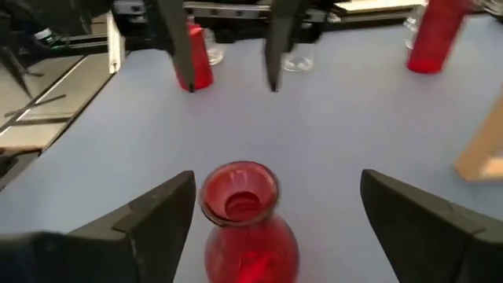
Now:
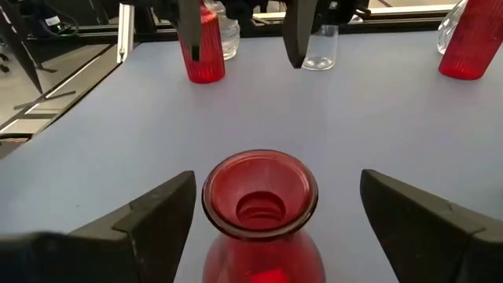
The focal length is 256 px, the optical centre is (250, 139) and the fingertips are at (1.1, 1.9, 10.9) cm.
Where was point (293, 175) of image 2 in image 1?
[263, 179]
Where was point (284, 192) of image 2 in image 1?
[258, 191]
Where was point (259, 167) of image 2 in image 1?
[240, 175]
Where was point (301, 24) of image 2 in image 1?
[275, 50]
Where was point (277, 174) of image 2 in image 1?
[252, 179]
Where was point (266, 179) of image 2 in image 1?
[244, 183]
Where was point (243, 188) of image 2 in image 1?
[229, 190]
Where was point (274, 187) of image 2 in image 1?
[251, 188]
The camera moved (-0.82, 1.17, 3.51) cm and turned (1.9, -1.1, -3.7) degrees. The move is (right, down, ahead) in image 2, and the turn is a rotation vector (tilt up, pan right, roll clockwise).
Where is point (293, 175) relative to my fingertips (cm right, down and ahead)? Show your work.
In image 1: (263, 179)
Lens distortion: small
Without the rotation = (263, 179) rotated by (-1.9, 1.1, 3.7) degrees = (265, 189)
Parallax in x = 265 - 293 = -28 px
Pixels from centre = 265 - 250 = 15 px
Depth = (focal length * move right - pixels from centre * move ahead) / parallax = (256 * (-0.82) - 15 * 3.51) / (-28) = (-209.92 - 52.65) / (-28) = -262.57 / (-28) = 9.4 cm
Right of the camera = (x - centre x) * depth / focal length = (293 - 250) * 9.4 / 256 = 1.6 cm
Down from the camera = (y - centre y) * depth / focal length = (175 - 139) * 9.4 / 256 = 1.3 cm
From the fingertips = (right, down, depth) - fingertips = (1.6, 1.3, 9.4) - (1.1, 1.9, 10.9) = (0.5, -0.6, -1.5) cm
Between the fingers? maybe
